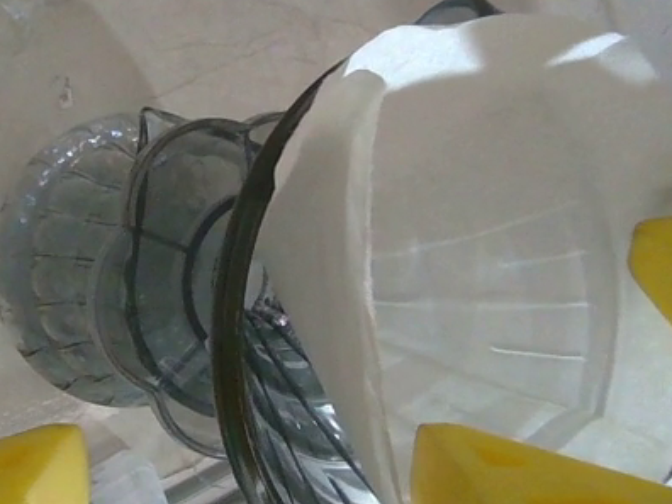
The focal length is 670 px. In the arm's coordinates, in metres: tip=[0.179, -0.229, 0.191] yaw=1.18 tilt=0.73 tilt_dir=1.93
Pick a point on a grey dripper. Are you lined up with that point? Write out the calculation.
Grey dripper: at (136, 291)
Going straight down, the gripper lands at: (228, 448)
Error right in the image ≈ 0.018 m (measured in the arm's xy plane; from this camera angle, the point appears left of the landing spot)
Error up in the image ≈ 0.016 m
Image right, in the arm's axes = (cos(yaw), sin(yaw)) = (cos(1.18), sin(1.18)) = (0.381, 0.925)
Image up, in the arm's axes = (-sin(yaw), cos(yaw)) = (-0.925, 0.381)
Move = error right · image right + error up · image up = 0.018 · (0.381, 0.925) + 0.016 · (-0.925, 0.381) = (-0.008, 0.023) m
Goal = tip + move = (0.179, -0.229) + (-0.008, 0.023) = (0.171, -0.206) m
Length of the move = √((-0.008)² + 0.023²) = 0.024 m
Lined up (within 0.02 m)? 0.024 ≥ 0.02, so no
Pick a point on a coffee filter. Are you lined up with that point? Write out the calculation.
Coffee filter: at (509, 257)
Going straight down, the gripper lands at: (228, 448)
Error right in the image ≈ 0.079 m
Error up in the image ≈ 0.025 m
Image right, in the arm's axes = (cos(yaw), sin(yaw)) = (cos(1.18), sin(1.18)) = (0.381, 0.925)
Image up, in the arm's axes = (-sin(yaw), cos(yaw)) = (-0.925, 0.381)
Move = error right · image right + error up · image up = 0.079 · (0.381, 0.925) + 0.025 · (-0.925, 0.381) = (0.007, 0.083) m
Goal = tip + move = (0.179, -0.229) + (0.007, 0.083) = (0.186, -0.146) m
Length of the move = √(0.007² + 0.083²) = 0.083 m
Lined up (within 0.02 m)? 0.083 ≥ 0.02, so no
